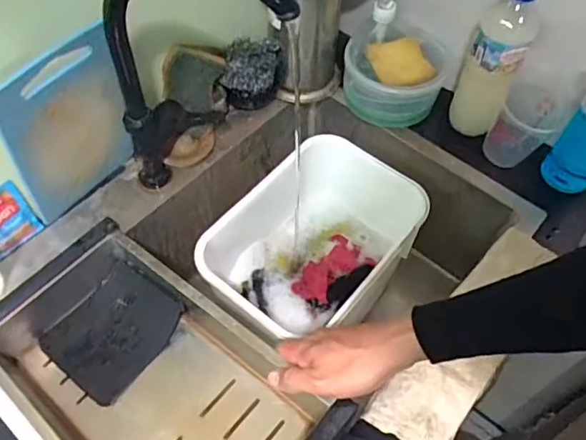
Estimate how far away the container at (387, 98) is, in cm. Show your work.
Edge pixels: (394, 20), (394, 128)
Actual size ≈ 15.0 cm
Apparent size = 128 - 20 = 108 px
Focal length ≈ 540 px
Distance from the camera = focal length × actual size / apparent size = 540 × 15.0 / 108 = 75.0 cm
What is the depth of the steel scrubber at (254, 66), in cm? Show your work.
Edge pixels: (225, 66), (278, 66)
Actual size ≈ 7.1 cm
Apparent size = 278 - 225 = 53 px
Distance from the camera = focal length × actual size / apparent size = 540 × 7.1 / 53 = 72.3 cm
